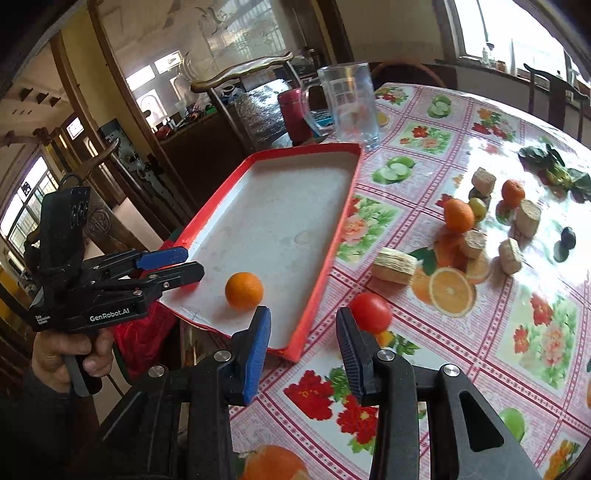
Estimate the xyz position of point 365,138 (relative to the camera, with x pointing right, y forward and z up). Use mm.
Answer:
(106, 327, 188)

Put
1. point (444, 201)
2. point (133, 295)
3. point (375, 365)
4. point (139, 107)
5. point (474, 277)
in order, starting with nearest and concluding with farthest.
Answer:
point (375, 365) → point (133, 295) → point (474, 277) → point (444, 201) → point (139, 107)

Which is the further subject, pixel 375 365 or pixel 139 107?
pixel 139 107

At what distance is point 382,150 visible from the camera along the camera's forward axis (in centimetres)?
33.2

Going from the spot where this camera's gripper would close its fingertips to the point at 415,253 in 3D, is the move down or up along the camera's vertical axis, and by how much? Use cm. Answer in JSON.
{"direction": "up", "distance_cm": 3.7}

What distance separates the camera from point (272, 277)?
22.5 cm

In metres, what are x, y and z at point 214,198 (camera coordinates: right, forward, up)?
(-0.132, 0.322, 0.085)

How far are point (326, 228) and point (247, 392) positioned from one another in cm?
20.1

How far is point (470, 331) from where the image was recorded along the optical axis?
13.5cm

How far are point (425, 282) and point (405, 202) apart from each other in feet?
0.360

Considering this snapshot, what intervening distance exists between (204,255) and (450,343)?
0.289 metres

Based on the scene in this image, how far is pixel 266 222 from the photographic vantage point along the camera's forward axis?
286mm

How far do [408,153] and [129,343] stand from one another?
76.2cm

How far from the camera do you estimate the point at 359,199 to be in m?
0.266

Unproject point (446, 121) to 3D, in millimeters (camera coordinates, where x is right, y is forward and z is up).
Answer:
(281, 316, 256)

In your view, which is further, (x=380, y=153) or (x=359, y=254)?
(x=380, y=153)

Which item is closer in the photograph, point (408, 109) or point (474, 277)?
point (474, 277)

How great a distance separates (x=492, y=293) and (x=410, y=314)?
83mm

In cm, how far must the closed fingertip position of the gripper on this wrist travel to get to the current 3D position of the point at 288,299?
7.6

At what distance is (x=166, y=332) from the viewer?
0.505 m

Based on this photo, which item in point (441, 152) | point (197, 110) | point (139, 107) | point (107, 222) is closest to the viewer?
point (441, 152)

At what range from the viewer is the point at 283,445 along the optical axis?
122 mm

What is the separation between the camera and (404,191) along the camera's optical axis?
25.4 centimetres

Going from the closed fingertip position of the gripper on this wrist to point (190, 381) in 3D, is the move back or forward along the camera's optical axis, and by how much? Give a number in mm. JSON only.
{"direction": "back", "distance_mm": 62}

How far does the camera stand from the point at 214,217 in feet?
1.058

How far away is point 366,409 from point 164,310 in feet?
1.881

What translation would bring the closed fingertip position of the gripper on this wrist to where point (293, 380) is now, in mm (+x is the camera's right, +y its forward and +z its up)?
(-7, 27, -61)
